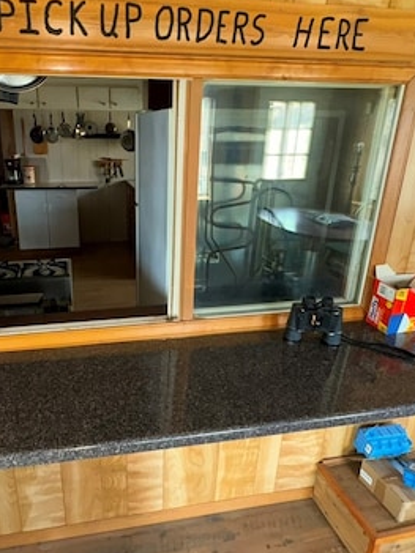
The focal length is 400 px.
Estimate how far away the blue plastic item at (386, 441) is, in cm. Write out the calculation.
Edges: (353, 445), (412, 441)
Real size ≈ 23.4 cm
Apparent size = sqrt((412 - 353)^2 + (445 - 441)^2) = 59 px
Depth = focal length * real size / apparent size = 400 * 23.4 / 59 = 158.6 cm
